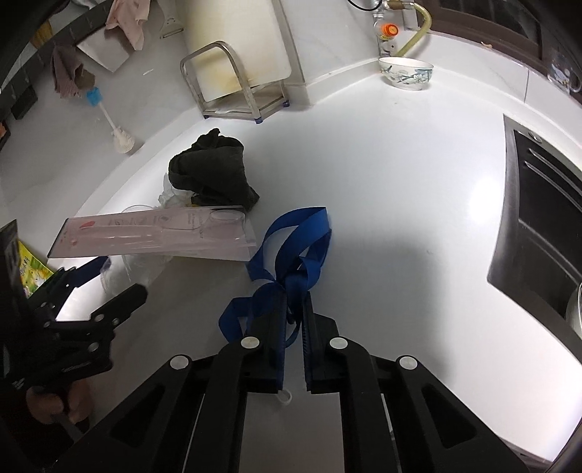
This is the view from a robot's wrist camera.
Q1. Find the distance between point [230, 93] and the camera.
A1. 326 millimeters.

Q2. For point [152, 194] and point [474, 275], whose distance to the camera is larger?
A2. Point [152, 194].

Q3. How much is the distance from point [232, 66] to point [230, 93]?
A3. 79 millimeters.

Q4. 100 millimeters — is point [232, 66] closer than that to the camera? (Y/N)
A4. N.

